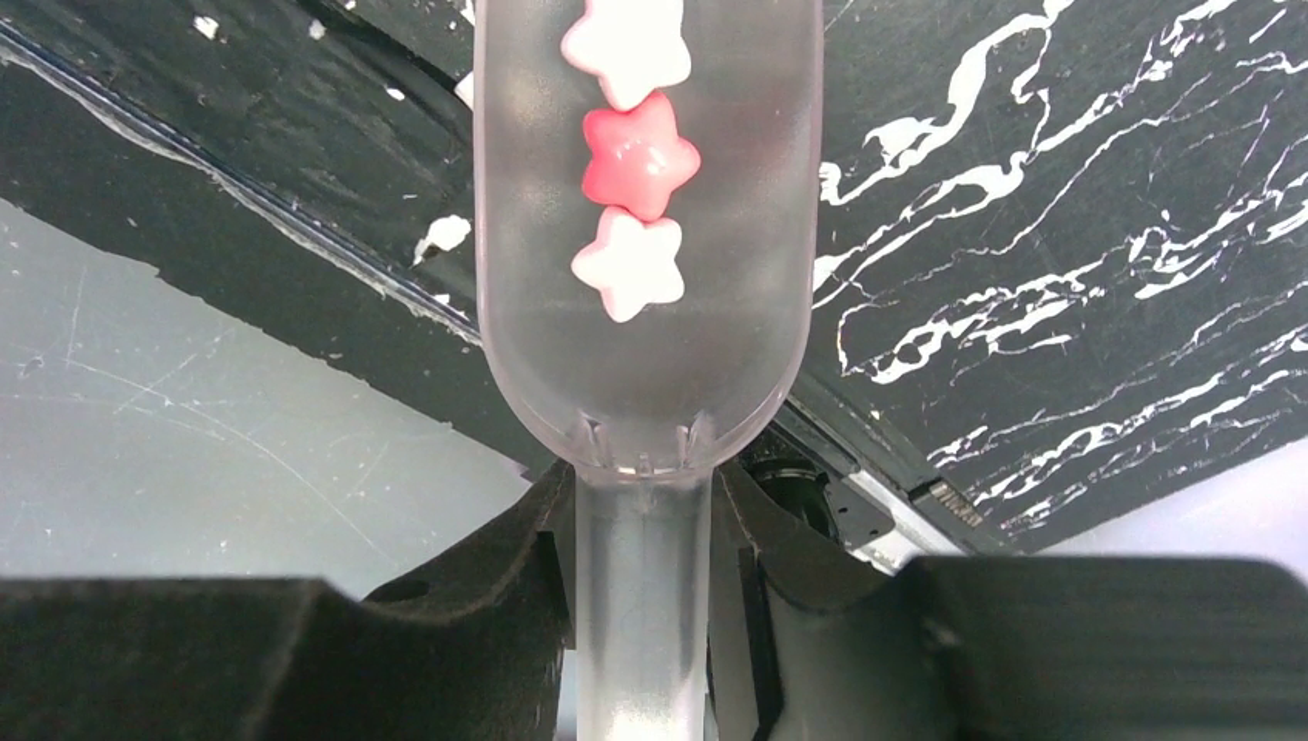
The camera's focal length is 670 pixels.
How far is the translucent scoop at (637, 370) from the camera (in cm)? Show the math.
True size ~ 5.3 cm
Edge pixels: (492, 370), (795, 370)
Apparent size = 795 - 492 = 303 px
Distance = focal length * true size / apparent size = 670 * 5.3 / 303 = 11.7 cm
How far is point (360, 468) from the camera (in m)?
0.334
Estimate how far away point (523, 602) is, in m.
0.067
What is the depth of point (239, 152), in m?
0.217
